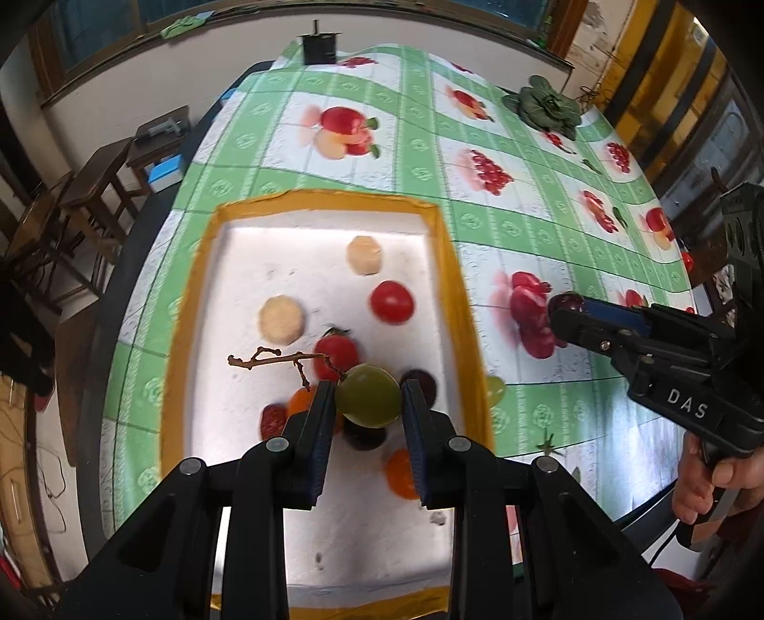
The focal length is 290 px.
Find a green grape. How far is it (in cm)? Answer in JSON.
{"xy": [367, 395], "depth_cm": 10.9}
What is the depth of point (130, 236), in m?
0.23
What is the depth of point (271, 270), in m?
0.22
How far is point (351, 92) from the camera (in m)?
0.30
